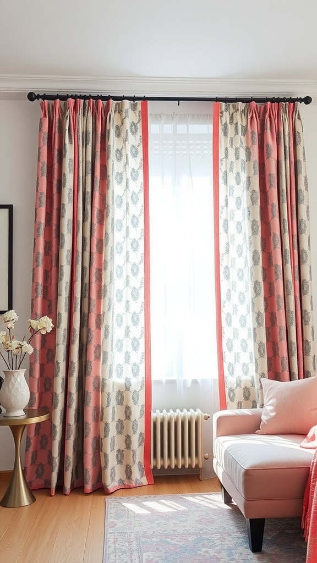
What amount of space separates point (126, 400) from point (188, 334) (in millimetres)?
665

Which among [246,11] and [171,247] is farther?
[171,247]

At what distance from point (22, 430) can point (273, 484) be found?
1.63 metres

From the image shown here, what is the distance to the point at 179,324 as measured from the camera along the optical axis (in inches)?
151

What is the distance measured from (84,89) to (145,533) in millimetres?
3011

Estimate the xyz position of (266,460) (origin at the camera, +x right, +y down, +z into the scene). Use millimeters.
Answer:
(535, 890, 2559)

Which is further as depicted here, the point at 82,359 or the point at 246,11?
the point at 82,359

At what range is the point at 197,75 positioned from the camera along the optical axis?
3.76 m

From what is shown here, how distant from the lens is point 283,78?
3842 mm

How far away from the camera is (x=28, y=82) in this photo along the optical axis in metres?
3.74

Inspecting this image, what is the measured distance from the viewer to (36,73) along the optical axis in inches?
145

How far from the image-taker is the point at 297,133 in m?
3.86

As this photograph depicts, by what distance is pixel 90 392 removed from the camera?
11.5 ft

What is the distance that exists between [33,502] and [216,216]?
2.32 metres

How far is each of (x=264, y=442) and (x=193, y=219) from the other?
1.72 metres

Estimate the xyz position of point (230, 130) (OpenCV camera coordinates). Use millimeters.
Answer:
(541, -1143, 3881)

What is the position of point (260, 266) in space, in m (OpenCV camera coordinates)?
(0.74, -0.11, 3.73)

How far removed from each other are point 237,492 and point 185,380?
4.09 feet

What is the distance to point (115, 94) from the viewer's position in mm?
3855

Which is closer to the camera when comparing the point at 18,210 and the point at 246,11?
the point at 246,11

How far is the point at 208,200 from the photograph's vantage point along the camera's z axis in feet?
12.9
